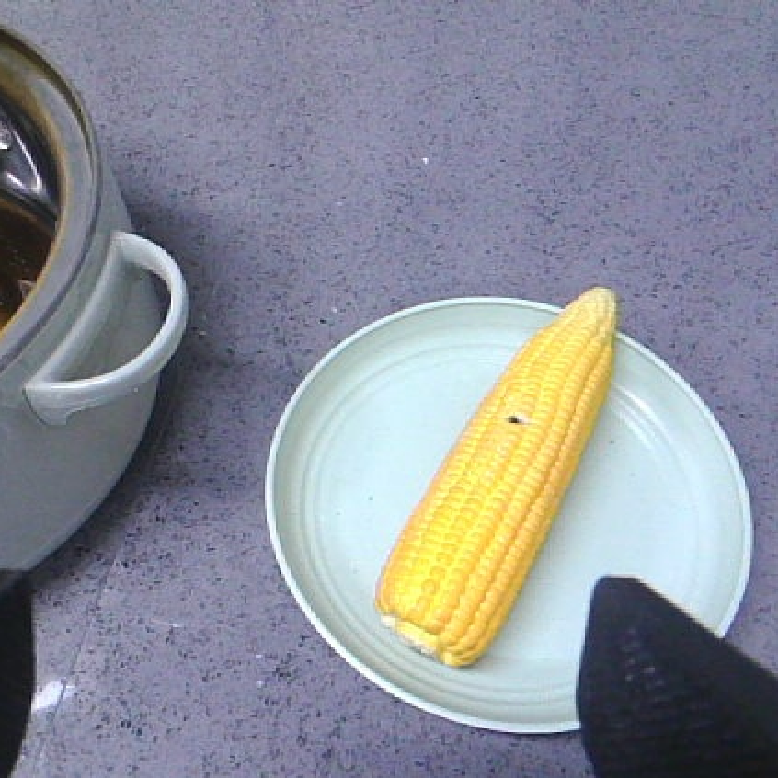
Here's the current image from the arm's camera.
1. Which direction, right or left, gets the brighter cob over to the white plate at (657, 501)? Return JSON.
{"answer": "right"}
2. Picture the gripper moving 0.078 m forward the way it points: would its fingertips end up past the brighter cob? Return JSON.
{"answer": false}
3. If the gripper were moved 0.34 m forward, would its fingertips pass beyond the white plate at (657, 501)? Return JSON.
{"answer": true}
